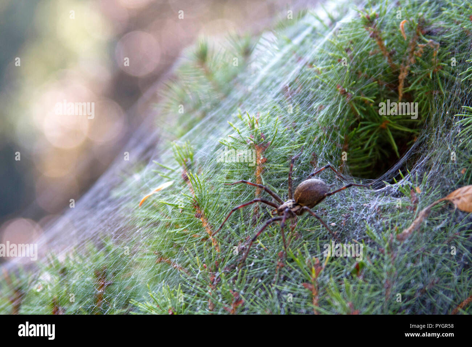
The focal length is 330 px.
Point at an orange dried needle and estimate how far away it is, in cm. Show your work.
Position in the image: (156, 191)
Edges: (139, 202), (173, 180)
Size in pixels = sqrt((173 - 139)**2 + (202 - 180)**2) = 40 px
Real size ~ 1.3 cm
Distance = focal length * real size / size in pixels = 330 * 1.3 / 40 = 10.7 cm
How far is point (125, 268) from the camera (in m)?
0.099
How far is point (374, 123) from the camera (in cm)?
10.0
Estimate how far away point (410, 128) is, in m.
0.104
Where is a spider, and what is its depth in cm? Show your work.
Position in the image: (294, 201)
Edges: (212, 235), (369, 184)
Size in pixels = sqrt((369 - 212)**2 + (235 - 184)**2) = 165 px
Real size ~ 4.9 cm
Distance = focal length * real size / size in pixels = 330 * 4.9 / 165 = 9.8 cm
